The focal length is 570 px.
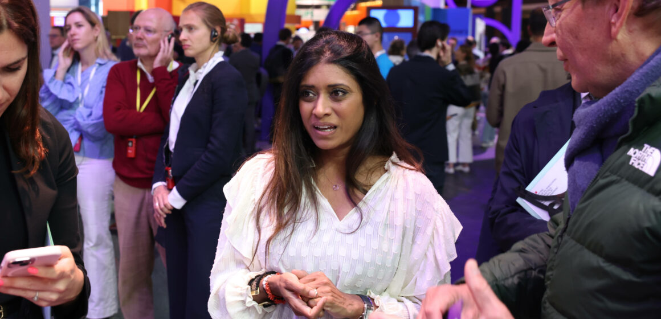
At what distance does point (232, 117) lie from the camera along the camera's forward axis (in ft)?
10.4

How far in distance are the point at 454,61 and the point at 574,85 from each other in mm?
8574

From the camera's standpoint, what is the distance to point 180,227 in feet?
11.1

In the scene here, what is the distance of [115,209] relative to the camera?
369 cm

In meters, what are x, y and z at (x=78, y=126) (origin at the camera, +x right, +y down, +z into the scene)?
(-1.70, -0.22, 3.85)

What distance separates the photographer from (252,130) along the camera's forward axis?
26.6 feet

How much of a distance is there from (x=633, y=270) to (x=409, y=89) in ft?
13.3

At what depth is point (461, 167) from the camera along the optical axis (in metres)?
8.84

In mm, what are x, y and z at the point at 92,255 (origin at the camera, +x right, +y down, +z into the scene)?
(-1584, 639, 3805)

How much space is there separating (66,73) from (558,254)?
12.4ft

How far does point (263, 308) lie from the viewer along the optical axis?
1930mm

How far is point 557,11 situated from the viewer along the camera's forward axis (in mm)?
1288

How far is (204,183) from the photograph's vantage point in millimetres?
3145

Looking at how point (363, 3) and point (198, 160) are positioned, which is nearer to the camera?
point (198, 160)

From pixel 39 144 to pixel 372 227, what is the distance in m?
1.05

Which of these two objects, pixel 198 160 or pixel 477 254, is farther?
pixel 198 160

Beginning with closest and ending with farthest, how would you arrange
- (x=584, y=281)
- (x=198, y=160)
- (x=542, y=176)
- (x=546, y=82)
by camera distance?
(x=584, y=281)
(x=542, y=176)
(x=198, y=160)
(x=546, y=82)

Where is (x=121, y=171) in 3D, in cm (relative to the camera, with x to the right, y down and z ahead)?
(-131, 8, 359)

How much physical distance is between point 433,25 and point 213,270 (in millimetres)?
3803

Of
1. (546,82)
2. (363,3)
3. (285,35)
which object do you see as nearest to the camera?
(546,82)

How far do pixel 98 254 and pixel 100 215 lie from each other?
0.26 meters

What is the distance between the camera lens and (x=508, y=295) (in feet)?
4.33

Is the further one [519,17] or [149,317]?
[519,17]
